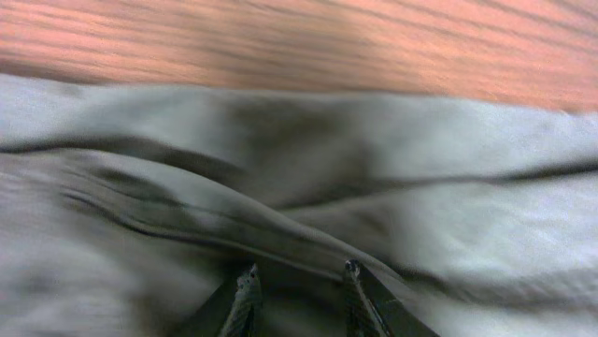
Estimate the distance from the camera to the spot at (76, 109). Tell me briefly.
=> Roughly 11.0 cm.
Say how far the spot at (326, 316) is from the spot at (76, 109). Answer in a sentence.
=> I get 11.8 cm.
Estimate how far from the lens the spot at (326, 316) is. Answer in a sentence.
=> The depth is 10.7 cm.
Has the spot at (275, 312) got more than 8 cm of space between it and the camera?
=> yes
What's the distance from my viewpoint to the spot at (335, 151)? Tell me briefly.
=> 12.5 cm.
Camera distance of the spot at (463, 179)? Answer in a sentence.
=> The spot at (463, 179) sits about 12.8 cm away.
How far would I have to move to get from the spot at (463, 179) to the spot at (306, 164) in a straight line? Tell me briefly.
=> Looks like 6.8 cm.
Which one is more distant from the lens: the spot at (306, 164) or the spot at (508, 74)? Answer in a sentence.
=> The spot at (508, 74) is further away.
